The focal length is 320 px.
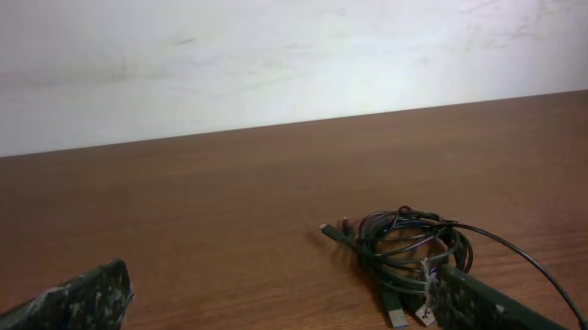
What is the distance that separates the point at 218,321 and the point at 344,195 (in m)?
0.223

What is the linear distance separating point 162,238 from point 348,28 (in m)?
0.469

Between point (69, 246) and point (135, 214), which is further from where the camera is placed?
point (135, 214)

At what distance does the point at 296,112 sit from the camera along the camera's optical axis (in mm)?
636

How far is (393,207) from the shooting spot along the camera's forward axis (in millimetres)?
393

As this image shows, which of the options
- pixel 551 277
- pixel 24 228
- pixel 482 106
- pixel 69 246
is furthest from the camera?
pixel 482 106

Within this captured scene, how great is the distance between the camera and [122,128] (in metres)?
0.587

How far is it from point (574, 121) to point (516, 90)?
0.471ft

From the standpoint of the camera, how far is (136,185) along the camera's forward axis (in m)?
0.461

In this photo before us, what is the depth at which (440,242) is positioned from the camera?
1.104 feet

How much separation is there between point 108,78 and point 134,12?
0.122 metres

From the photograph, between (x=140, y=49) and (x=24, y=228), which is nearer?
(x=24, y=228)

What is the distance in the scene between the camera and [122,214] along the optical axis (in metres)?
0.402

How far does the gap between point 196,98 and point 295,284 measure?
415 mm

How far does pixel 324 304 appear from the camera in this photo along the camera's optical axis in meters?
0.280

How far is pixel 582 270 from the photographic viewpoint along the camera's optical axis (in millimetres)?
301

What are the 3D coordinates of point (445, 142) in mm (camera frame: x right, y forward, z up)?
(255, 539, 38)

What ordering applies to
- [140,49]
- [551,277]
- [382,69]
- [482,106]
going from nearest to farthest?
[551,277], [140,49], [382,69], [482,106]

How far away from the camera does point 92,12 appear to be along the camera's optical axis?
0.491 metres

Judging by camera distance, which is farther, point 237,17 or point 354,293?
point 237,17

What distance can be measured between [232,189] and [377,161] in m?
0.226

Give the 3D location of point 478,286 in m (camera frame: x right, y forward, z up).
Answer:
(0.046, 0.078, -0.030)

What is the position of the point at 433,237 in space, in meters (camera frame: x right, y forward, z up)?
(0.140, 0.321, -0.073)
